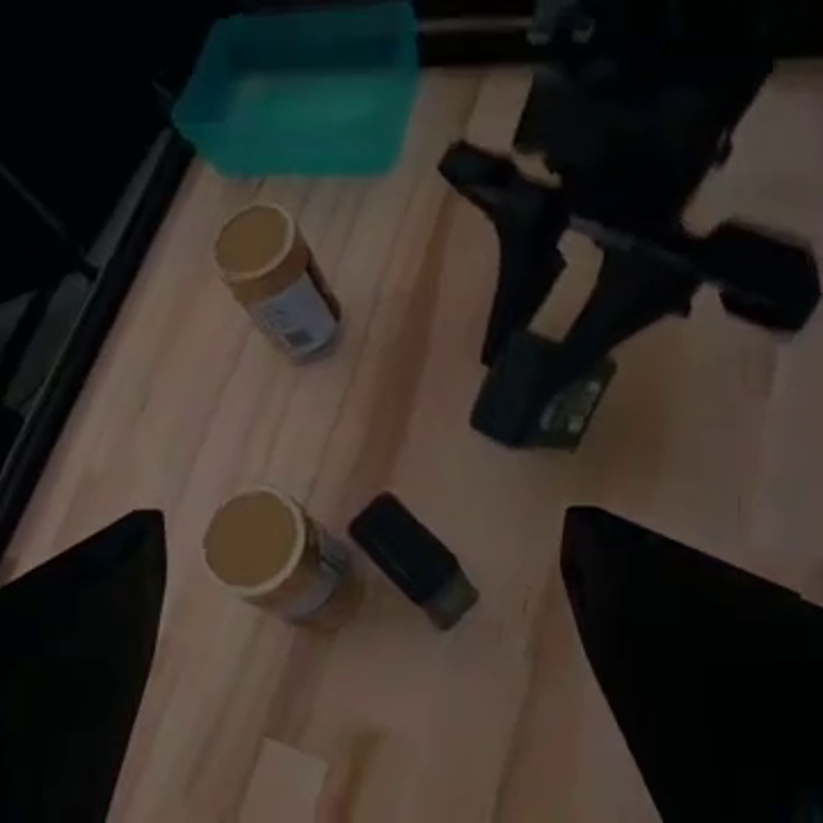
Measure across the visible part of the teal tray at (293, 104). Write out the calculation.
Real size ≈ 19.7 cm
Edges: (186, 89), (417, 89)
Apparent size = 417 - 186 = 231 px
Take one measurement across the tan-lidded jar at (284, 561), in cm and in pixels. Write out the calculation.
Real size ≈ 5.4 cm
Edges: (249, 601), (319, 523)
Apparent size = √((319 - 249)² + (601 - 523)²) = 105 px
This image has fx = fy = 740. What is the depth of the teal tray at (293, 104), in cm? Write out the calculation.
Depth = focal length · real size / apparent size = 740 · 19.7 / 231 = 63.1 cm
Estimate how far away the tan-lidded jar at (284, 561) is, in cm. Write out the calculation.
Depth = focal length · real size / apparent size = 740 · 5.4 / 105 = 38.1 cm
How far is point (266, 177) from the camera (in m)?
0.642
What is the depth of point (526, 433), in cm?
36.5
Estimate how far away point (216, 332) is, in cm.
58.9
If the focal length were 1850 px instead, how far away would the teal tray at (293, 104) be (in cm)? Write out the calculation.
Depth = focal length · real size / apparent size = 1850 · 19.7 / 231 = 157.8 cm
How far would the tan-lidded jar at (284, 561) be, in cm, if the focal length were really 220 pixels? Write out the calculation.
Depth = focal length · real size / apparent size = 220 · 5.4 / 105 = 11.3 cm
